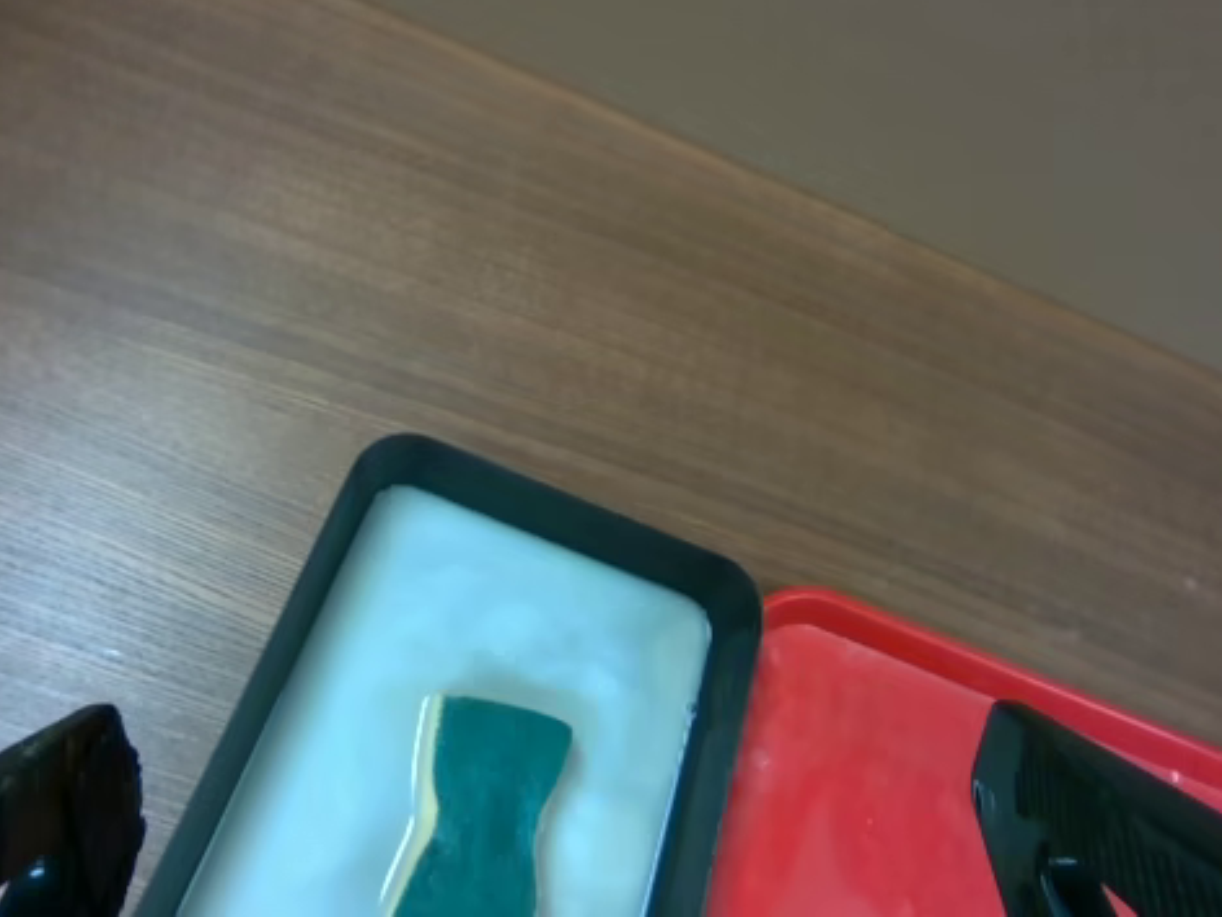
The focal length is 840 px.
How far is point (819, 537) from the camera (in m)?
0.43
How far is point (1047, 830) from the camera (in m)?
0.08
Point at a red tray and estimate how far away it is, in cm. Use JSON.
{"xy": [853, 837], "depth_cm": 36.9}
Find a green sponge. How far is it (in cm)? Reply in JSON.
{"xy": [490, 760], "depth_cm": 32.3}
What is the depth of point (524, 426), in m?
0.42
